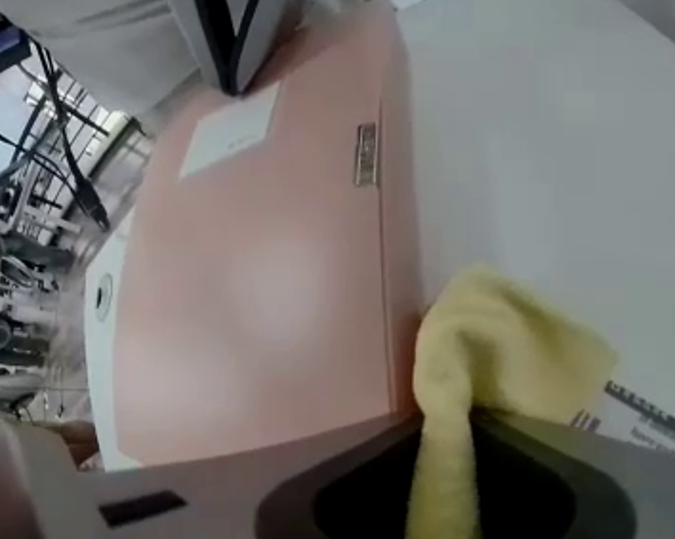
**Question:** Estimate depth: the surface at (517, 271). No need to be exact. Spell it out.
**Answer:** Five inches

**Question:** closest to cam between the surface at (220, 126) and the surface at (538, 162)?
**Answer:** The surface at (538, 162)

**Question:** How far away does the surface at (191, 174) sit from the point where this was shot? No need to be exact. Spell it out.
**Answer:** Eight inches

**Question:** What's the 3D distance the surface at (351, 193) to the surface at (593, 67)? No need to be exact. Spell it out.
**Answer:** Eight inches

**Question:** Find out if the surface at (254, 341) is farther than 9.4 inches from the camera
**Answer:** No

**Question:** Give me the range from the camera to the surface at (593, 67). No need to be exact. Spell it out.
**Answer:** Five inches

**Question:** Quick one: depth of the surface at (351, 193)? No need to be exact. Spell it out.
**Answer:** Five inches

